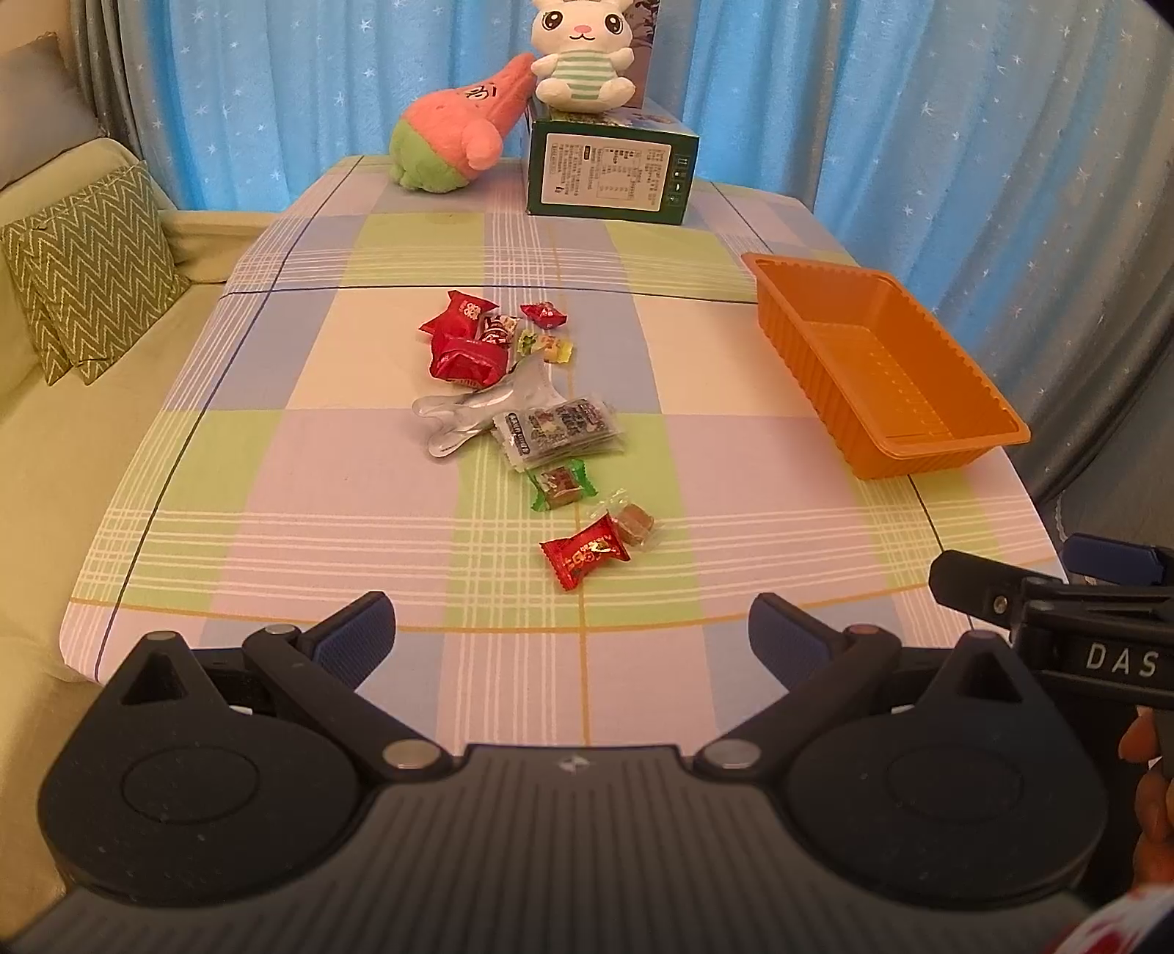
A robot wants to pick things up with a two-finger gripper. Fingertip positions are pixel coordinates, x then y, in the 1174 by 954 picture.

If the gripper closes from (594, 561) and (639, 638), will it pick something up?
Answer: No

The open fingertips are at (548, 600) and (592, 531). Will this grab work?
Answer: No

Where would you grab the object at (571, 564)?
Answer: [[564, 525], [604, 586]]

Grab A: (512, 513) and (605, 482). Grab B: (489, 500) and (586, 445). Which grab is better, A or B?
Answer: A

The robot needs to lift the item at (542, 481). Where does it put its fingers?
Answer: [[506, 522], [605, 464]]

